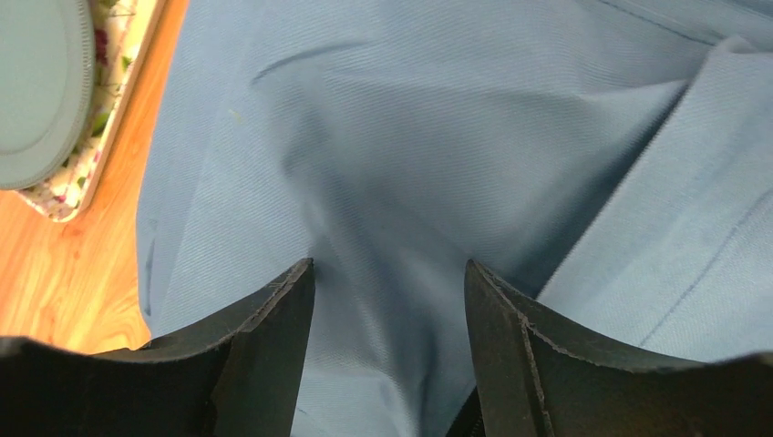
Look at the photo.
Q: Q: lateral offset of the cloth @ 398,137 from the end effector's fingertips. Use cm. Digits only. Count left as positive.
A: -0.3
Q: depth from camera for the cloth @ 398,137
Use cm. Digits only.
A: 12.9
